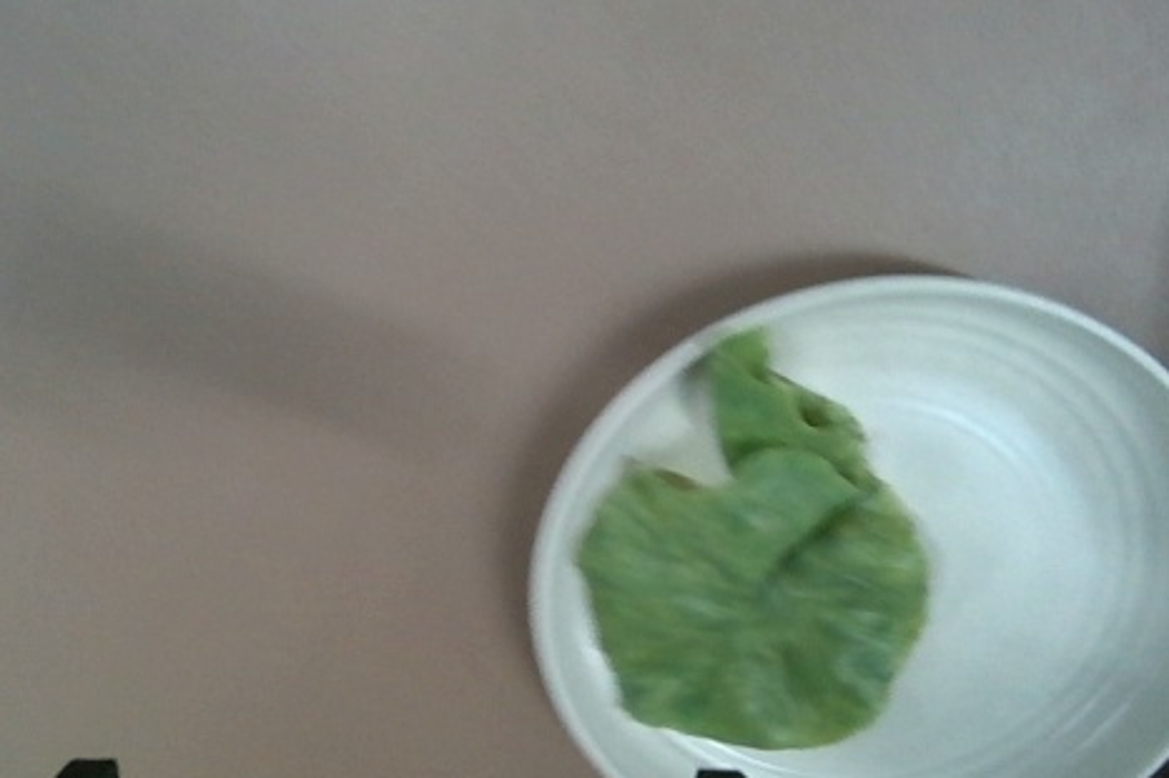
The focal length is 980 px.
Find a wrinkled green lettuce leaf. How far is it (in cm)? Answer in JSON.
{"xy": [758, 598], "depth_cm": 29.6}
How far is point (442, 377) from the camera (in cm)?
30.3
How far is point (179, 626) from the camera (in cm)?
35.0
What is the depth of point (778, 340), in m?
0.269
